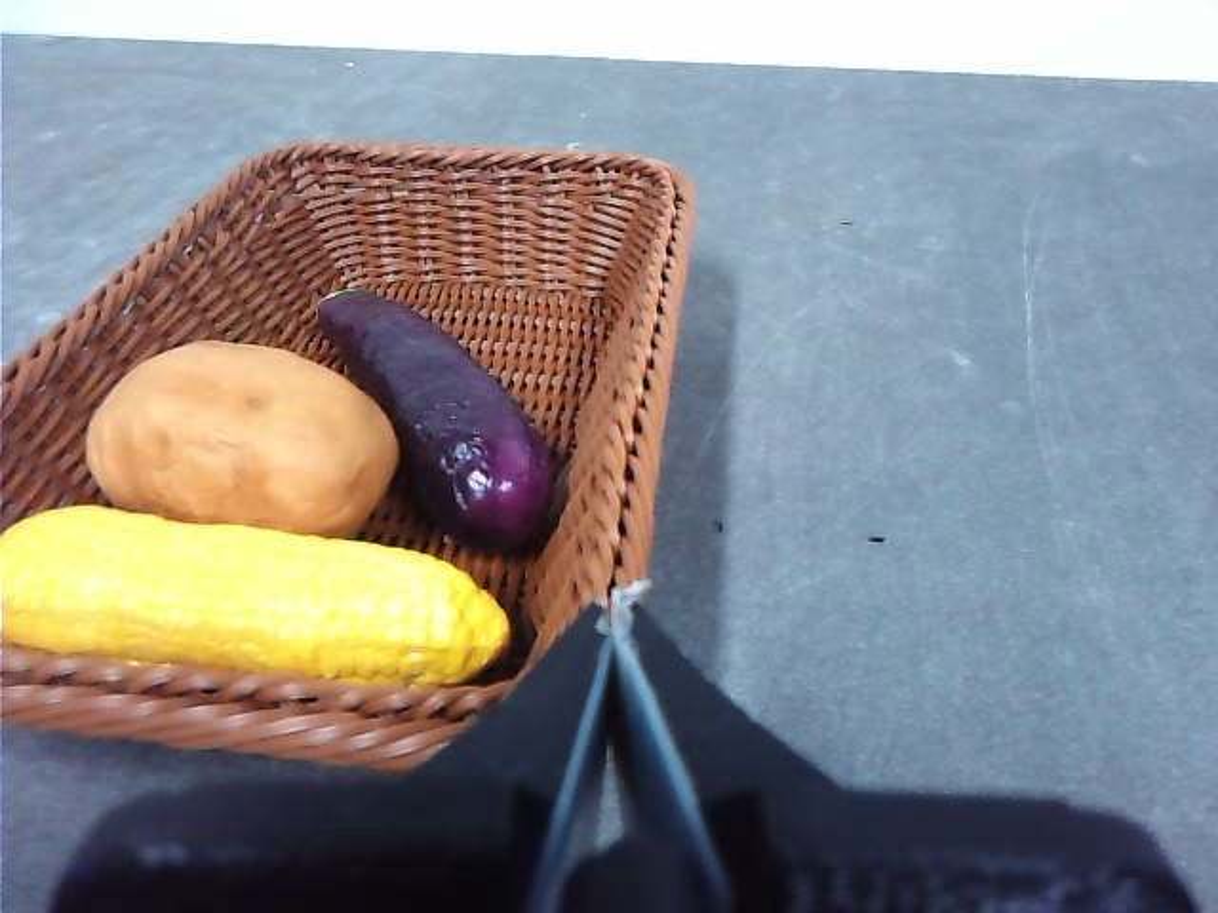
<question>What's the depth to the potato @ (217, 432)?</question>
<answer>22.4 cm</answer>
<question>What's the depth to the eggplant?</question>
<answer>24.5 cm</answer>
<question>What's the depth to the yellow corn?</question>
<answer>20.4 cm</answer>
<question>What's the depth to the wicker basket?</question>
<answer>38.3 cm</answer>
